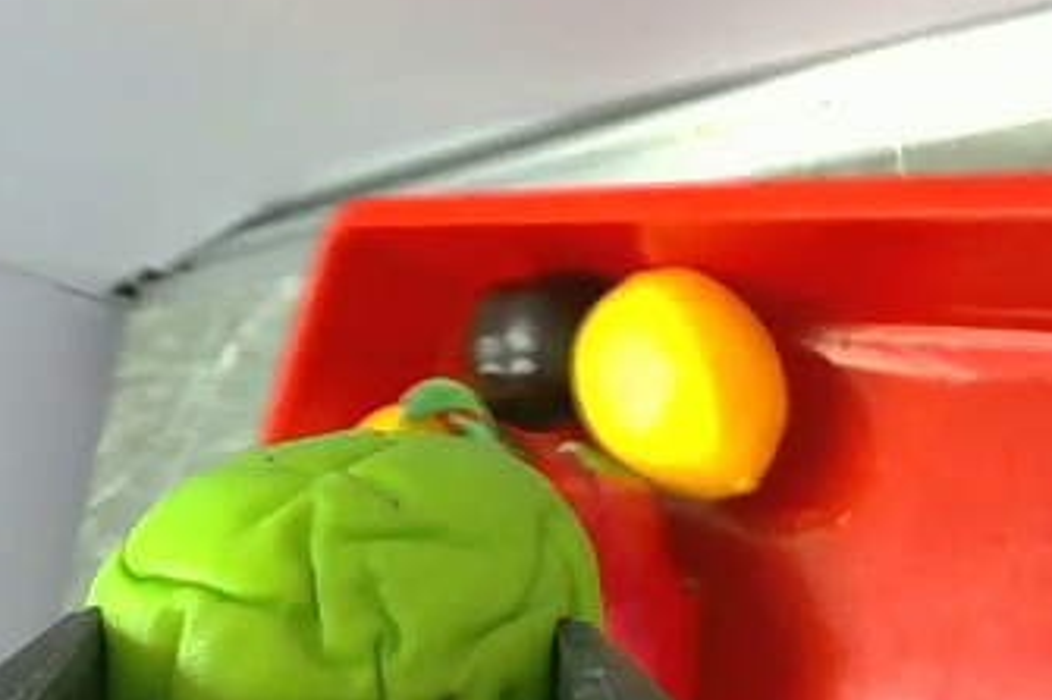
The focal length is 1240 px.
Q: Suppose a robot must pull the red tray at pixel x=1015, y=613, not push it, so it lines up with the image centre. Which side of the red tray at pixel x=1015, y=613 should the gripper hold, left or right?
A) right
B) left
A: B
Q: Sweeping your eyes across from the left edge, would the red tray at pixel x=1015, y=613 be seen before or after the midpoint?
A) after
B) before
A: A
